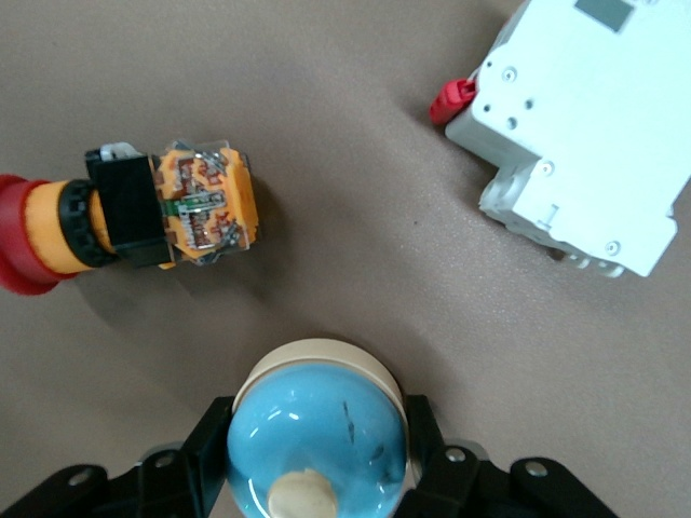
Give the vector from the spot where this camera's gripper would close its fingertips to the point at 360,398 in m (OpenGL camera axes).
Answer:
(0.014, 0.019, 0.040)

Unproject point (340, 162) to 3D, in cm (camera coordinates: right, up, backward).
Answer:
(-0.3, 3.4, -14.6)

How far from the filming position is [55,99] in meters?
0.14

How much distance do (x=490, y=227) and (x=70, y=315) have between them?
0.16 meters

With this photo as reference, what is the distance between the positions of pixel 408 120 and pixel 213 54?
70mm

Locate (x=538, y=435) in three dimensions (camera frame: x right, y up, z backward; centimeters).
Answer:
(7.2, -6.7, -15.8)

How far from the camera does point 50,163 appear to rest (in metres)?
0.15

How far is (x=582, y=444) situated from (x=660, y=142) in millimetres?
112

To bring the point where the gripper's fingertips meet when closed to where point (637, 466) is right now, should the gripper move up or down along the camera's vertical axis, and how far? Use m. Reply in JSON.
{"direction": "down", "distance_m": 0.019}

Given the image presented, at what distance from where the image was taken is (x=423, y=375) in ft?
0.51

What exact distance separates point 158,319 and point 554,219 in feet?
0.45

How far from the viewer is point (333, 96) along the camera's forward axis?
0.14 meters

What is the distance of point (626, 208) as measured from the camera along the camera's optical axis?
11.2cm

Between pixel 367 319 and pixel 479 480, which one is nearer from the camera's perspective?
pixel 479 480

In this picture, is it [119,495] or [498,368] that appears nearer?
[119,495]

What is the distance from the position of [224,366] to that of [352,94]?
10.9cm

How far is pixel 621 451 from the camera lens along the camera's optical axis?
0.16 metres

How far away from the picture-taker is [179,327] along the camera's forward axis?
0.15 meters

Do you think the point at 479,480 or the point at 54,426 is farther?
the point at 54,426

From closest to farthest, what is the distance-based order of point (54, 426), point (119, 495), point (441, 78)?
point (119, 495)
point (441, 78)
point (54, 426)

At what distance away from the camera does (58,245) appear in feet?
0.40

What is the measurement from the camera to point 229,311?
0.15m

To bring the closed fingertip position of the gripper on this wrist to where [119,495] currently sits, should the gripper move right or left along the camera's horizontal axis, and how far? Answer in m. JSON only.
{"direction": "left", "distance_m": 0.047}

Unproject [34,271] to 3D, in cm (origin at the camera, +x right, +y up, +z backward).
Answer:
(-9.3, -0.3, -12.3)

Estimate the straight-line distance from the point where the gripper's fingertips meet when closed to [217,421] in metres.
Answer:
0.04

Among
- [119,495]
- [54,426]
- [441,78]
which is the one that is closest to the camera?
[119,495]

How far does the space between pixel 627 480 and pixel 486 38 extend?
172 mm
